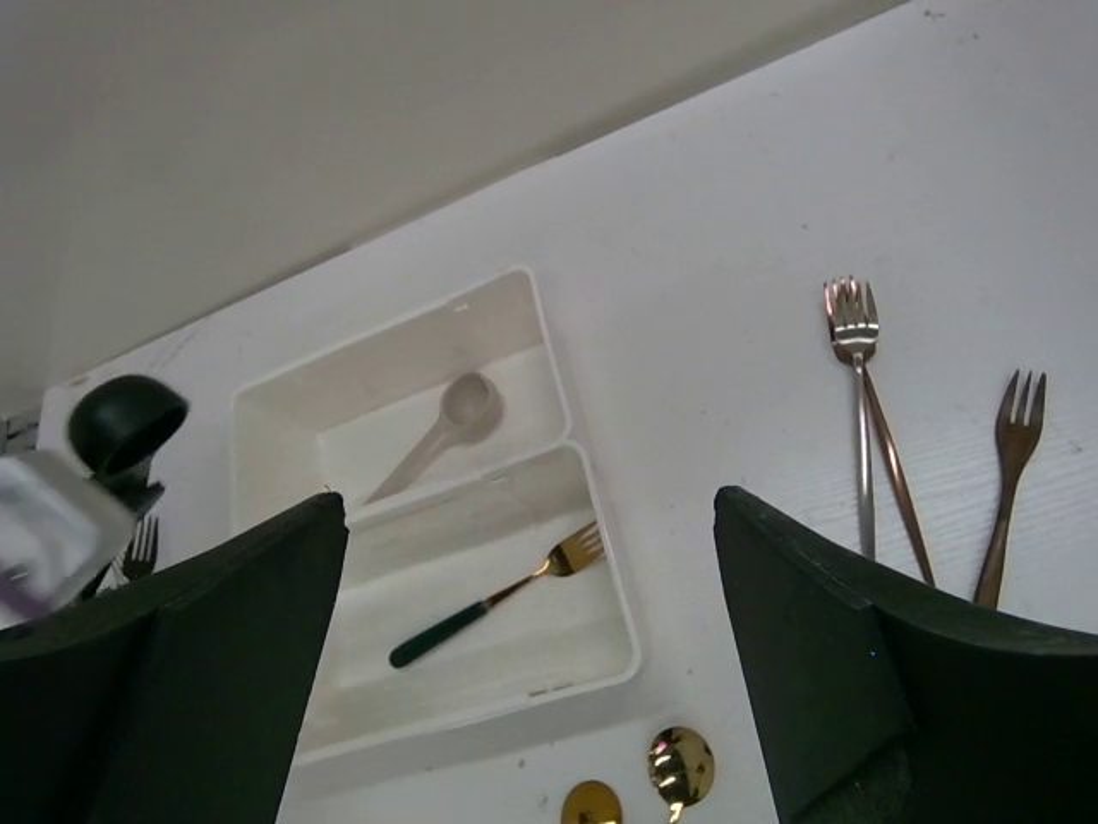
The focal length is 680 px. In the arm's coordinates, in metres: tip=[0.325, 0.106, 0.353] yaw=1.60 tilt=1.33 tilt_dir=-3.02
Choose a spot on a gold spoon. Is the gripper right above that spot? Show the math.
Gold spoon: at (680, 756)
Where the gripper would land: (737, 651)
Gap right in the image: about -0.042 m
Gap up in the image: about -0.059 m
Image right, in the arm's axes = (cos(yaw), sin(yaw)) = (cos(1.60), sin(1.60)) = (-0.029, 1.000)
Image up, in the arm's axes = (-sin(yaw), cos(yaw)) = (-1.000, -0.029)
Move = gap right * image right + gap up * image up = -0.042 * (-0.029, 1.000) + (-0.059) * (-1.000, -0.029) = (0.060, -0.040) m
Goal = tip + move = (0.325, 0.106) + (0.060, -0.040) = (0.385, 0.066) m
Length of the move = sqrt(0.060^2 + (-0.040)^2) = 0.072 m
Lined up (within 0.02 m)? 0.072 >= 0.02, so no
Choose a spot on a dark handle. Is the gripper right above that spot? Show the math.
Dark handle: at (448, 627)
Where the gripper would land: (737, 651)
Gap right in the image: about -0.200 m
Gap up in the image: about 0.026 m
Image right, in the arm's axes = (cos(yaw), sin(yaw)) = (cos(1.60), sin(1.60)) = (-0.029, 1.000)
Image up, in the arm's axes = (-sin(yaw), cos(yaw)) = (-1.000, -0.029)
Move = gap right * image right + gap up * image up = -0.200 * (-0.029, 1.000) + 0.026 * (-1.000, -0.029) = (-0.020, -0.201) m
Goal = tip + move = (0.325, 0.106) + (-0.020, -0.201) = (0.305, -0.095) m
Length of the move = sqrt((-0.020)^2 + (-0.201)^2) = 0.202 m
Lined up (within 0.02 m)? 0.202 >= 0.02, so no
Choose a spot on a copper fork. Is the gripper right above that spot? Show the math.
Copper fork: at (1019, 421)
Where the gripper would land: (737, 651)
Gap right in the image: about 0.187 m
Gap up in the image: about 0.124 m
Image right, in the arm's axes = (cos(yaw), sin(yaw)) = (cos(1.60), sin(1.60)) = (-0.029, 1.000)
Image up, in the arm's axes = (-sin(yaw), cos(yaw)) = (-1.000, -0.029)
Move = gap right * image right + gap up * image up = 0.187 * (-0.029, 1.000) + 0.124 * (-1.000, -0.029) = (-0.129, 0.183) m
Goal = tip + move = (0.325, 0.106) + (-0.129, 0.183) = (0.196, 0.289) m
Length of the move = sqrt((-0.129)^2 + 0.183^2) = 0.224 m
Lined up (within 0.02 m)? 0.224 >= 0.02, so no
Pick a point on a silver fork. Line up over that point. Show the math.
Silver fork: at (848, 299)
Where the gripper would land: (737, 651)
Gap right in the image: about 0.107 m
Gap up in the image: about 0.223 m
Image right, in the arm's axes = (cos(yaw), sin(yaw)) = (cos(1.60), sin(1.60)) = (-0.029, 1.000)
Image up, in the arm's axes = (-sin(yaw), cos(yaw)) = (-1.000, -0.029)
Move = gap right * image right + gap up * image up = 0.107 * (-0.029, 1.000) + 0.223 * (-1.000, -0.029) = (-0.226, 0.101) m
Goal = tip + move = (0.325, 0.106) + (-0.226, 0.101) = (0.099, 0.207) m
Length of the move = sqrt((-0.226)^2 + 0.101^2) = 0.248 m
Lined up before the move (within 0.02 m)? 0.248 >= 0.02, so no
